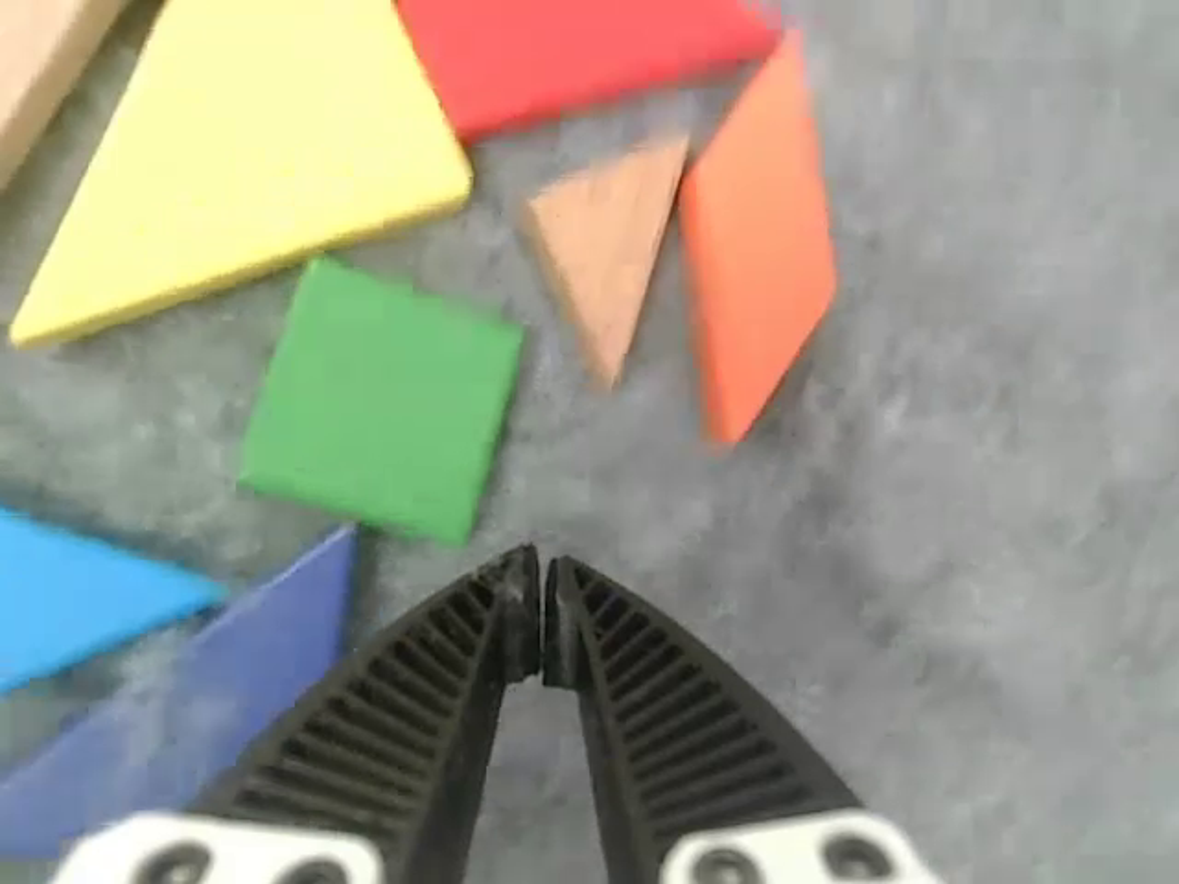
**Question:** To set a block down between the green square and the tan triangle in the image, which side of the green square should it go on, left or right?
**Answer:** right

**Question:** If the green square were packed so it is in the same image column as the tan triangle, would that mean pushing it right?
**Answer:** yes

**Question:** In pixel coordinates with the origin at the top-left and y increasing downward, which has the smaller y value: the tan triangle or the green square?
**Answer:** the tan triangle

